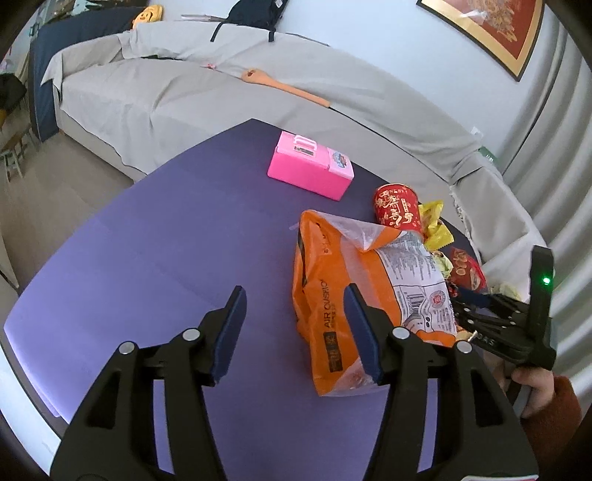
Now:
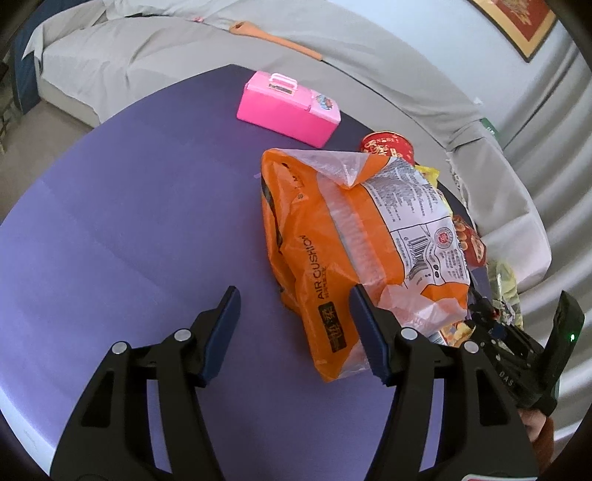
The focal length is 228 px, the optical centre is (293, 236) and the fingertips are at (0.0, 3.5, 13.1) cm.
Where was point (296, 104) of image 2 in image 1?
[317, 165]
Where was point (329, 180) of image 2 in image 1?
[350, 243]
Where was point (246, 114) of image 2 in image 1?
[276, 173]
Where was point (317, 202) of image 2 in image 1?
[338, 257]
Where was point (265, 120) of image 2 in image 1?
[291, 178]
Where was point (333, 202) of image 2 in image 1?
[350, 260]
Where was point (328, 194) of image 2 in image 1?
[347, 253]
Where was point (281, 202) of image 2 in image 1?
[310, 254]
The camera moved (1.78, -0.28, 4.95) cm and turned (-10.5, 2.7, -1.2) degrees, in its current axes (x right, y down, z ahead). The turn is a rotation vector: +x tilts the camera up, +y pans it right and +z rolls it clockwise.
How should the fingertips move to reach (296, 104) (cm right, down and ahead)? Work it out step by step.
Same point in image 1: (317, 165)
Lens distortion: too large to triangulate
Depth ≈ 20.8 cm
Right of the camera ≈ 0.3 cm
Down from the camera ≈ -13.6 cm
From the fingertips = (right, down, depth) - fingertips = (0.3, -13.6, 20.8) - (0.0, 3.5, 13.1) = (0.3, -17.1, 7.7) cm
Is that point where the fingertips would close? no
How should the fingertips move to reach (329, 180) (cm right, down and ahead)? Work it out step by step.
Same point in image 1: (350, 243)
Lens distortion: too large to triangulate
Depth ≈ 13.4 cm
Right of the camera = (x - centre x) × depth / focal length = (329 - 293) × 13.4 / 228 = 2.1 cm
Down from the camera = (y - centre y) × depth / focal length = (180 - 236) × 13.4 / 228 = -3.3 cm
From the fingertips = (right, down, depth) - fingertips = (2.1, -3.3, 13.4) - (0.0, 3.5, 13.1) = (2.1, -6.8, 0.3) cm
Is that point where the fingertips would close? no
